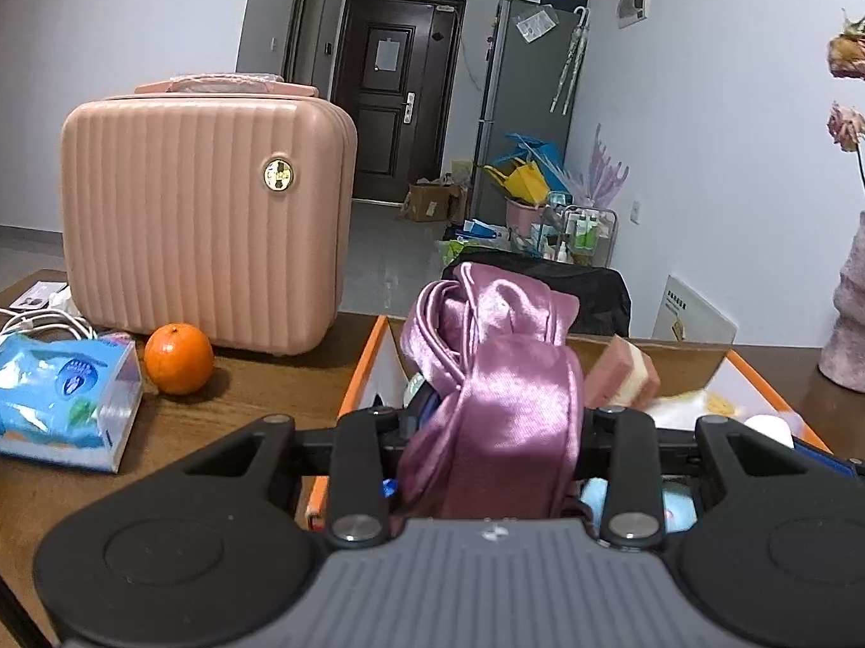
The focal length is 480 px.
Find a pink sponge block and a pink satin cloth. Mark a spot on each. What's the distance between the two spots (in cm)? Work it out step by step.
Pink sponge block: at (621, 379), depth ≈ 27.7 cm
Pink satin cloth: at (498, 448), depth ≈ 10.1 cm
Offset across the image ≈ 7.9 cm
Depth offset = 27.7 - 10.1 = 17.6 cm
Straight-line distance = √(offset across the image² + depth offset²) = √(7.9² + 17.6²) = 19.3 cm
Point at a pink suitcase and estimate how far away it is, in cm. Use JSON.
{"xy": [208, 193], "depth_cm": 33.6}
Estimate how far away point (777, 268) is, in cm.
99.6
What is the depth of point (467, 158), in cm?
463.6
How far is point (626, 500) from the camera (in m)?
0.067
